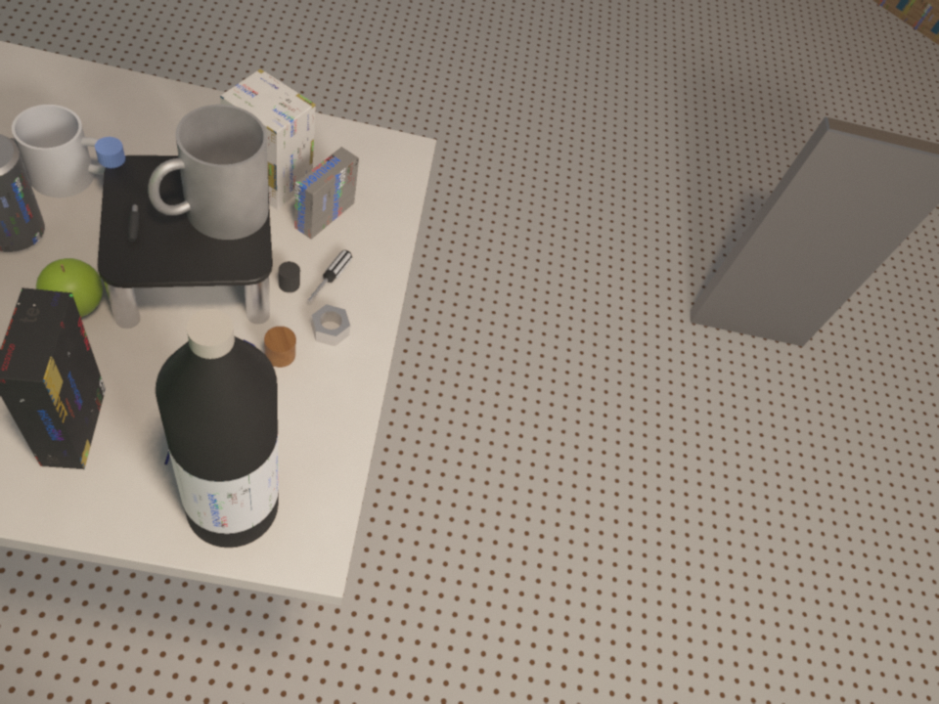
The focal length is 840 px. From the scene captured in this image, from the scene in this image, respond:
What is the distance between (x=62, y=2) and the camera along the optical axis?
8.263ft

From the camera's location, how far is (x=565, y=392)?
2.107 meters

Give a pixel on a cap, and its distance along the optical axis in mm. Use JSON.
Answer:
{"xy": [289, 277], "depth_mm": 946}

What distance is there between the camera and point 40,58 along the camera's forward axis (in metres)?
1.091

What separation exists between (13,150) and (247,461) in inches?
17.73

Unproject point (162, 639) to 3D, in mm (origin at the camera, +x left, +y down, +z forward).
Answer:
(592, 556, 1630)

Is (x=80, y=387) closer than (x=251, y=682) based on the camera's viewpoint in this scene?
Yes

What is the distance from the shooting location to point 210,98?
3.638ft

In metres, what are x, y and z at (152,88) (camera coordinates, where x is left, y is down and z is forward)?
(0.413, -0.343, 1.099)

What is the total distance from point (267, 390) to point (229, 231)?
1.017 feet

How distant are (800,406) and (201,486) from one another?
6.177 feet

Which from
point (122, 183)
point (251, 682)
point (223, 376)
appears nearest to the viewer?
point (223, 376)

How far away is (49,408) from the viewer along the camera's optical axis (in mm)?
711

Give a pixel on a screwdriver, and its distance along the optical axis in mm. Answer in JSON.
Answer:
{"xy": [333, 271], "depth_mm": 977}

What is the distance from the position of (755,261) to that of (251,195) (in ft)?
5.013

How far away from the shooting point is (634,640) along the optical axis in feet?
5.908

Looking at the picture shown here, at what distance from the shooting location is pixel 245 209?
85.7 centimetres

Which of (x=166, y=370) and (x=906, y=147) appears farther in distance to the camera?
(x=906, y=147)

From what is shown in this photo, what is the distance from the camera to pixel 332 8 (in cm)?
273.4
